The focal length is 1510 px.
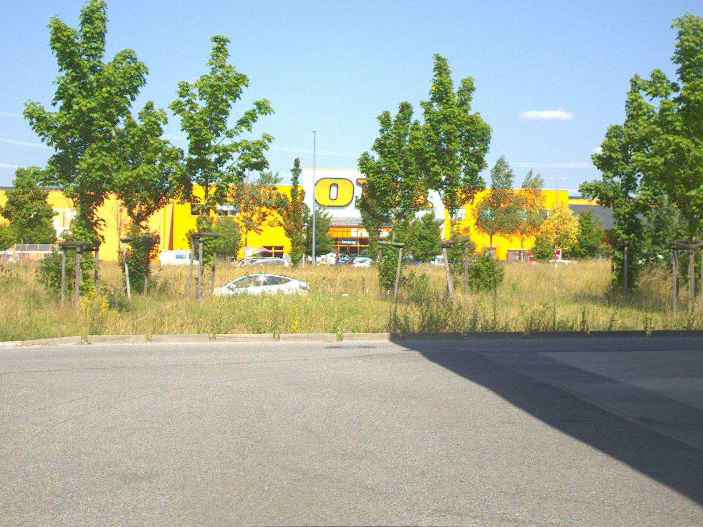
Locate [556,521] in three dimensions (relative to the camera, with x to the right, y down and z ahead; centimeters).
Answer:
(118, 147, 865)

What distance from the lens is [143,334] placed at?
86.5 ft

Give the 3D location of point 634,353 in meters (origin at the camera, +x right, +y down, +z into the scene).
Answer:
(4.19, 1.33, 22.28)

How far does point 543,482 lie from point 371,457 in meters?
1.65

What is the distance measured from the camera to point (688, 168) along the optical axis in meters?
31.3

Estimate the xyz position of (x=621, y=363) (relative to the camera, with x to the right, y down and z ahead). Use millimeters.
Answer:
(3715, 1366, 20729)

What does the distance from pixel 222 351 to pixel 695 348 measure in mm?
7316

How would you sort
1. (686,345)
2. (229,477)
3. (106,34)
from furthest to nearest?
(106,34), (686,345), (229,477)

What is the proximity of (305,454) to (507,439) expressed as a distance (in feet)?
6.24

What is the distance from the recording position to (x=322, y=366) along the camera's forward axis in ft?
67.3

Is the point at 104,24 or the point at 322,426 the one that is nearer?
the point at 322,426

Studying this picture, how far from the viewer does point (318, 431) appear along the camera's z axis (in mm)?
12838

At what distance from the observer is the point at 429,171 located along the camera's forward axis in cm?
3890

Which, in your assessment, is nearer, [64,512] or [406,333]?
[64,512]

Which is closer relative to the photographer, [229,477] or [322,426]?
[229,477]

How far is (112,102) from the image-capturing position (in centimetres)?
2978

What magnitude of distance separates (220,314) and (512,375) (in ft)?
43.0

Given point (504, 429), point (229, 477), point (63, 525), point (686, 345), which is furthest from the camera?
point (686, 345)

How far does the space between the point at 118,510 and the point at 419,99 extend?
101 feet

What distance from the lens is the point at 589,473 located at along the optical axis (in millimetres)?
10233

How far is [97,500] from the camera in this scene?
9.14 metres

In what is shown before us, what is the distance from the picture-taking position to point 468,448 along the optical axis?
1163 cm

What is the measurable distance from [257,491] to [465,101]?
23703mm
